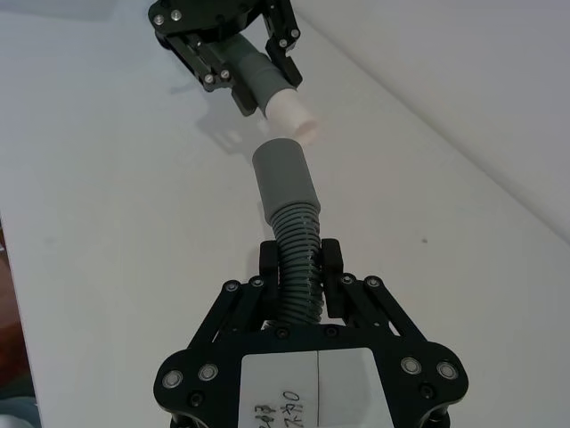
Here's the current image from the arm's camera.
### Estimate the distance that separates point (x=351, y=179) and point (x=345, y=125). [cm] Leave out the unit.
8.4

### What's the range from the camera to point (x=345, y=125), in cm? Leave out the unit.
40.3

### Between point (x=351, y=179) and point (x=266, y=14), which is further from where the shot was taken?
point (x=351, y=179)

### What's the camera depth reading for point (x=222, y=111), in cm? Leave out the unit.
38.7

